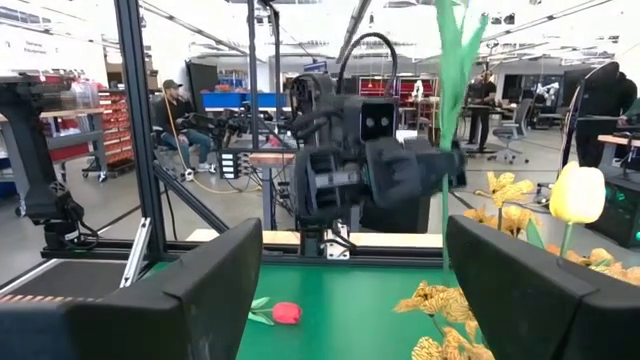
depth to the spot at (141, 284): 6cm
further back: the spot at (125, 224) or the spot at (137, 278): the spot at (125, 224)
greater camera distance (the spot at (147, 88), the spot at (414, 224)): the spot at (414, 224)
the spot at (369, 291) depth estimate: 65cm
